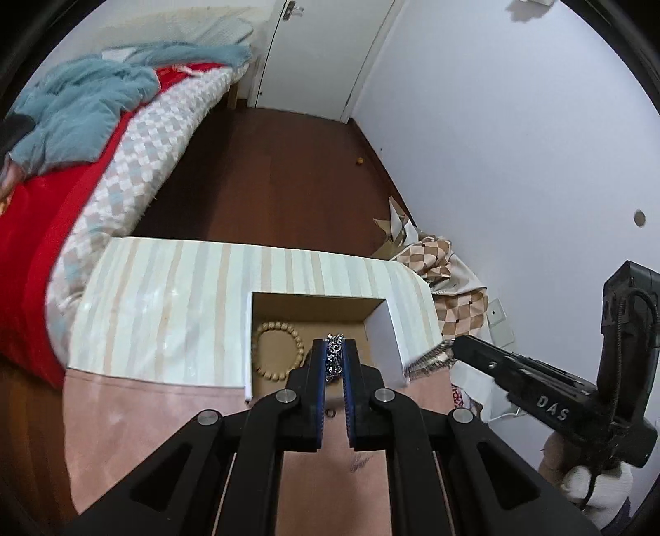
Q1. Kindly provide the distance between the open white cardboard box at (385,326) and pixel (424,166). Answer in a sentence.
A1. Taking depth into account, the open white cardboard box at (385,326) and pixel (424,166) are 46 inches apart.

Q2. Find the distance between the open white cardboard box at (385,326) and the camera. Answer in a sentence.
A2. The camera sees the open white cardboard box at (385,326) at a depth of 13 inches.

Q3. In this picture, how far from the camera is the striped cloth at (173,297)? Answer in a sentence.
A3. The camera sees the striped cloth at (173,297) at a depth of 12 inches.

